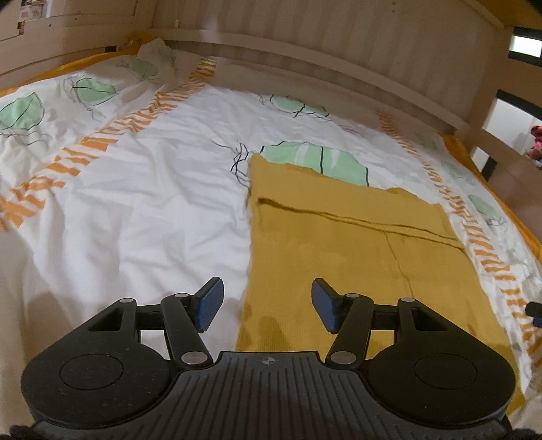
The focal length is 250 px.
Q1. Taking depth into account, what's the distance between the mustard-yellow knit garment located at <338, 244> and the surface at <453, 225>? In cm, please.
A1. About 34.9 cm, straight-line.

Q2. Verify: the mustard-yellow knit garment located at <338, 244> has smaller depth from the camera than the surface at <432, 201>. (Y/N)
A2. Y

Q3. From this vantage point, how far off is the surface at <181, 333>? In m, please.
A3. Roughly 0.073 m.

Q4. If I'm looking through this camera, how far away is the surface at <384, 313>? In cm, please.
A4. Depth: 8.8 cm.

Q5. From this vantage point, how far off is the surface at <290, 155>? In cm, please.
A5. Depth: 49.2 cm.

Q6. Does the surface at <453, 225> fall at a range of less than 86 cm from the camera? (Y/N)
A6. Y

